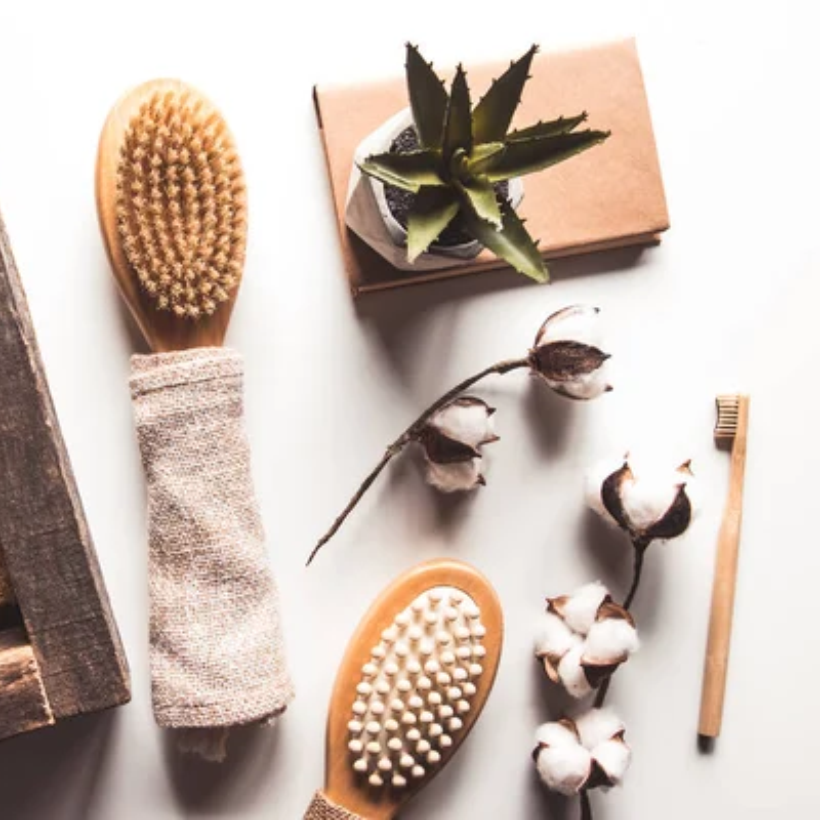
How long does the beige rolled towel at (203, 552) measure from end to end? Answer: 20.7 cm.
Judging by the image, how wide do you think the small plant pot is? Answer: 8.2 cm.
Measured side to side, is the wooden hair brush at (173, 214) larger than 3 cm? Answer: Yes.
